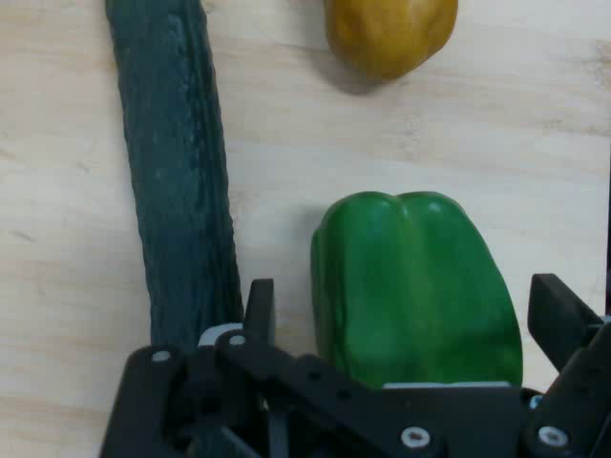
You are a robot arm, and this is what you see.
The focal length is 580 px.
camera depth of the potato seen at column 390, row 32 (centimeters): 21.8
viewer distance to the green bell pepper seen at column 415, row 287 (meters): 0.187
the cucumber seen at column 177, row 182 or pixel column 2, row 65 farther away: pixel column 2, row 65
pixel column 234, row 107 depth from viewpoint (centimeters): 26.1
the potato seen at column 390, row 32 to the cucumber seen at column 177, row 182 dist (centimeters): 9.8
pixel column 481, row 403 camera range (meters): 0.112
